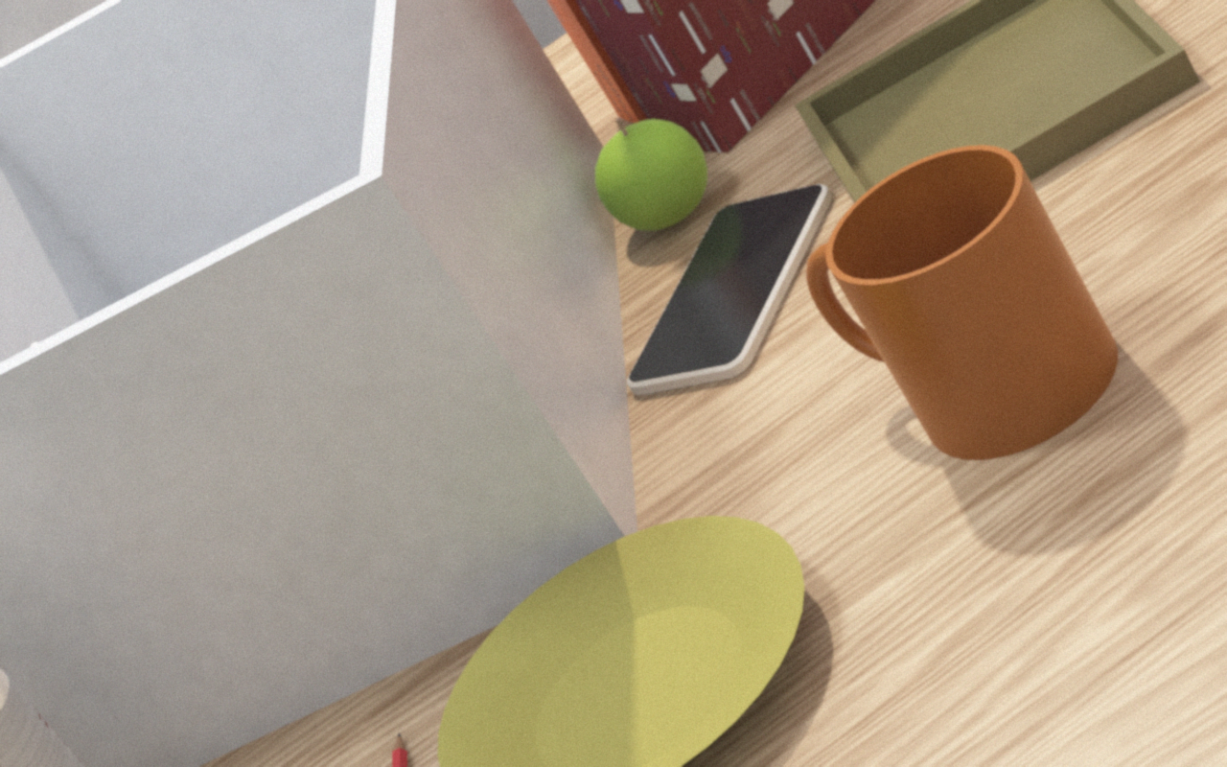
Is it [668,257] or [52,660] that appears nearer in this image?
[52,660]

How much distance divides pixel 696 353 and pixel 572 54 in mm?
434

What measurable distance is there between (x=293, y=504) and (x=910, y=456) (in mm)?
269

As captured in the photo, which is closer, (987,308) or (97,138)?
(987,308)

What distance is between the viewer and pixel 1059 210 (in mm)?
1267

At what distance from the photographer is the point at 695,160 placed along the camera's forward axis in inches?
56.30

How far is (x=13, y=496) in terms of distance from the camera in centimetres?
119.1

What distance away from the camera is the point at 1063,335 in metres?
1.118

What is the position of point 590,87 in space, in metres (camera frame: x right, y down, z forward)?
(-0.014, -0.178, 1.648)

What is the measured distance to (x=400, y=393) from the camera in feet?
3.840

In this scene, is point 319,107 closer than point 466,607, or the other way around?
point 466,607

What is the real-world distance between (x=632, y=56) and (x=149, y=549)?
1.404 ft

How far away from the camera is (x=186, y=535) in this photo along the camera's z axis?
1.205m

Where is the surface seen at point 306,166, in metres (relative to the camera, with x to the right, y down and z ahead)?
(-0.174, -0.123, 1.546)

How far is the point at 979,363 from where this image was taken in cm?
111.1

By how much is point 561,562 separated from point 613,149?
0.295m

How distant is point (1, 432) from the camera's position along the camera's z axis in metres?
1.174
